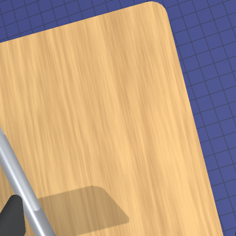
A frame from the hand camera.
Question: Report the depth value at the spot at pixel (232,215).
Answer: 18.9 centimeters

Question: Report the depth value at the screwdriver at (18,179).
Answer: 20.0 centimeters

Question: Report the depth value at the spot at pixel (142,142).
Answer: 20.2 centimeters

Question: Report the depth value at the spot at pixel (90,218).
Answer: 20.3 centimeters

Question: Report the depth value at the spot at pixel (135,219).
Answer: 19.8 centimeters

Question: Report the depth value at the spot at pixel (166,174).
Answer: 19.7 centimeters

